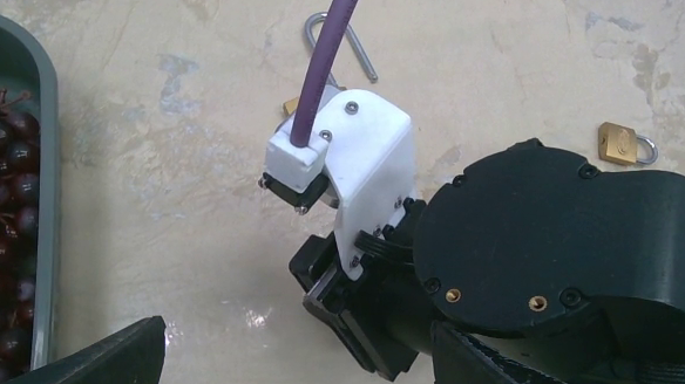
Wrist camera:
Operator: Can you tell me the distance from the gripper's fingers to the small brass padlock at pixel (617, 141) in inches? Round it. Just the number.
Robot: 16
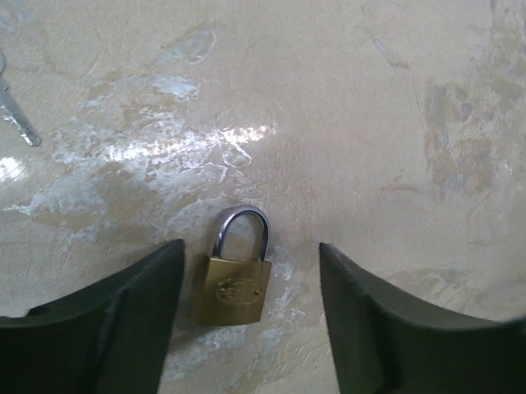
Operator: Can you tell me the distance from the gripper's fingers to the thin metal key at pixel (20, 119) in inches? Round it. Just the number.
Robot: 4
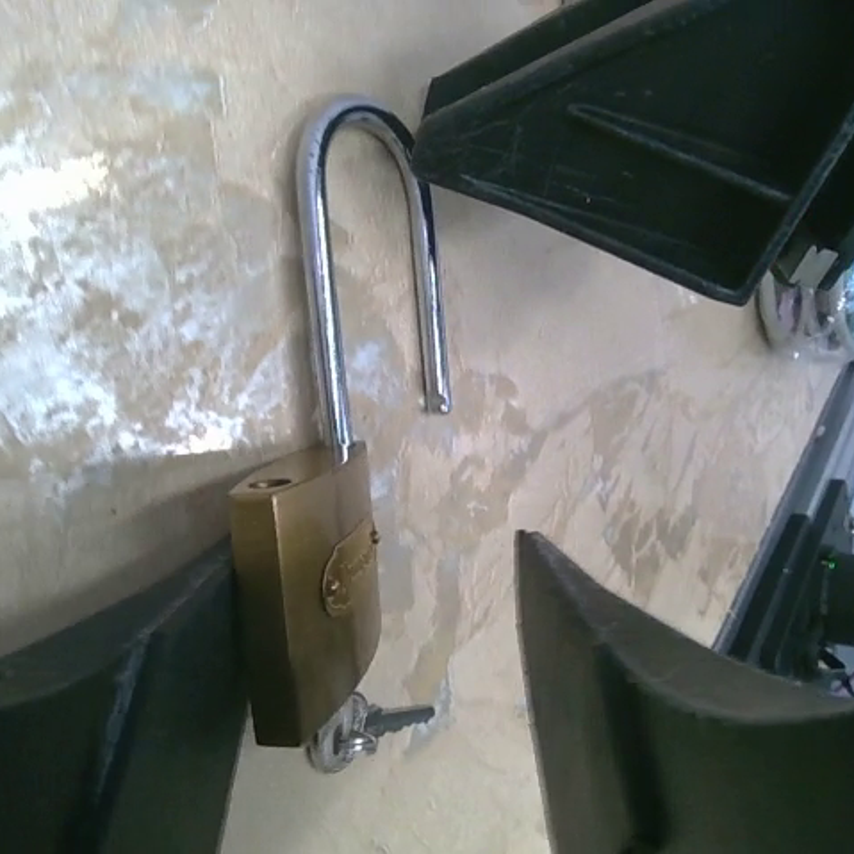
Operator: Can you tell me the distance from the gripper's fingers to the padlock at pixel (303, 533) in inches? Round it. Just the number.
Robot: 1
